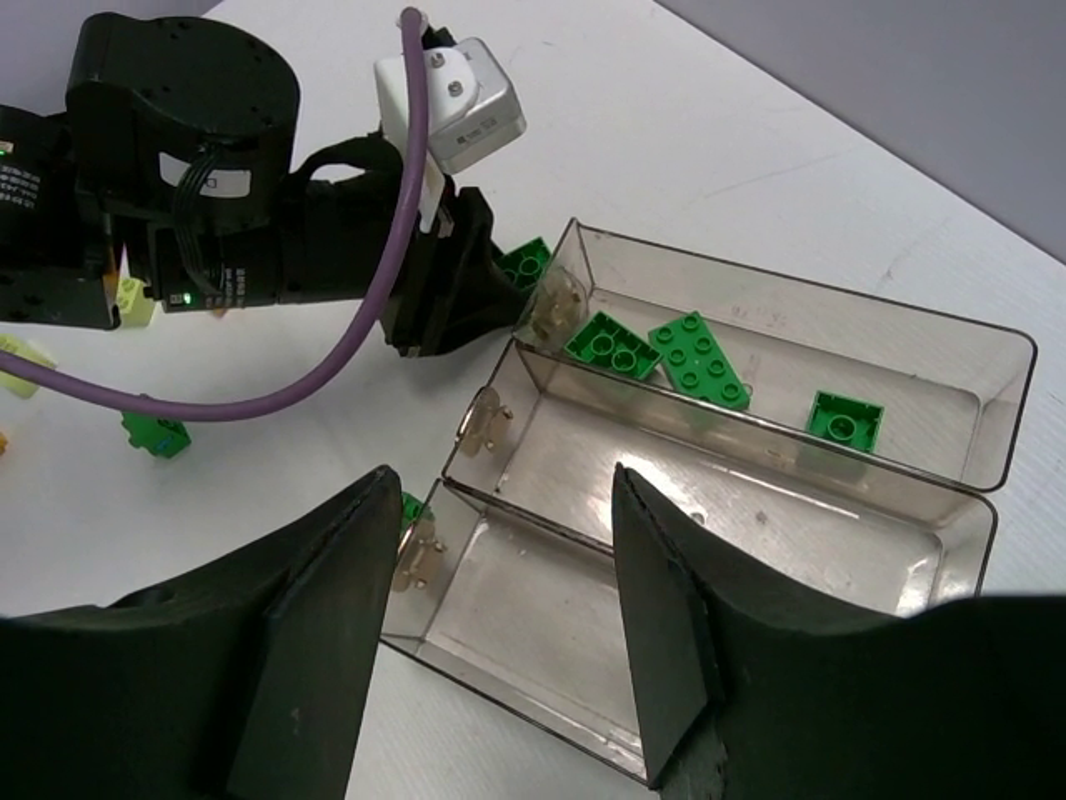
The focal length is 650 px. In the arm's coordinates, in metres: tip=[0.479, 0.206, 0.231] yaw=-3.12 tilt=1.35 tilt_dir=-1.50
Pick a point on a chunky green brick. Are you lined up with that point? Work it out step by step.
Chunky green brick: pixel (605, 342)
Going straight down, the gripper lands at: (607, 621)
Error right in the image ≈ 0.007 m
Error up in the image ≈ 0.148 m
Image right, in the arm's axes = (cos(yaw), sin(yaw)) = (cos(-3.12), sin(-3.12)) = (-1.000, -0.022)
Image up, in the arm's axes = (-sin(yaw), cos(yaw)) = (0.022, -1.000)
Move = error right * image right + error up * image up = 0.007 * (-1.000, -0.022) + 0.148 * (0.022, -1.000) = (-0.004, -0.148) m
Target = tip + move = (0.479, 0.206) + (-0.004, -0.148) = (0.475, 0.058) m
Length of the move = sqrt((-0.004)^2 + (-0.148)^2) = 0.148 m
Lined up (within 0.02 m)? 0.148 >= 0.02, so no
